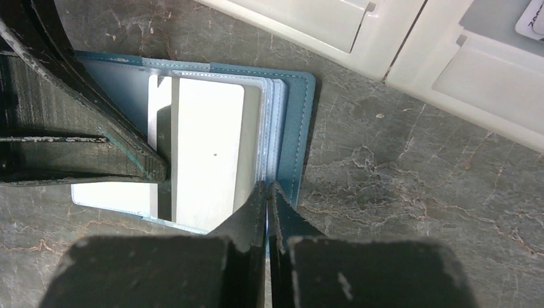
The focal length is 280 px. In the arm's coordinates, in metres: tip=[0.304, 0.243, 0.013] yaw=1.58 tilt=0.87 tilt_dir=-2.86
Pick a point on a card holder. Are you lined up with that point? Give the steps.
Card holder: at (298, 128)
Spot straight below the gripper: (272, 183)
Offset right in the picture ≈ 0.016 m
Offset up in the picture ≈ 0.031 m
Picture right, in the arm's axes = (cos(yaw), sin(yaw)) = (cos(1.58), sin(1.58)) = (-0.009, 1.000)
Picture up, in the arm's axes = (-sin(yaw), cos(yaw)) = (-1.000, -0.009)
Move = offset right × picture right + offset up × picture up = 0.016 × (-0.009, 1.000) + 0.031 × (-1.000, -0.009) = (-0.031, 0.016) m
New position = tip + move = (0.304, 0.243) + (-0.031, 0.016) = (0.273, 0.259) m
Distance to move = √((-0.031)² + 0.016²) = 0.035 m
Lined up (within 0.02 m)? 0.035 ≥ 0.02, so no
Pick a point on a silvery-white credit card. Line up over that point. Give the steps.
Silvery-white credit card: at (208, 148)
Spot straight below the gripper: (272, 183)
Offset right in the picture ≈ -0.034 m
Offset up in the picture ≈ 0.020 m
Picture right, in the arm's axes = (cos(yaw), sin(yaw)) = (cos(1.58), sin(1.58)) = (-0.009, 1.000)
Picture up, in the arm's axes = (-sin(yaw), cos(yaw)) = (-1.000, -0.009)
Move = offset right × picture right + offset up × picture up = -0.034 × (-0.009, 1.000) + 0.020 × (-1.000, -0.009) = (-0.020, -0.034) m
New position = tip + move = (0.304, 0.243) + (-0.020, -0.034) = (0.284, 0.209) m
Distance to move = √((-0.020)² + (-0.034)²) = 0.039 m
Lined up already (within 0.02 m)? 0.039 ≥ 0.02, so no
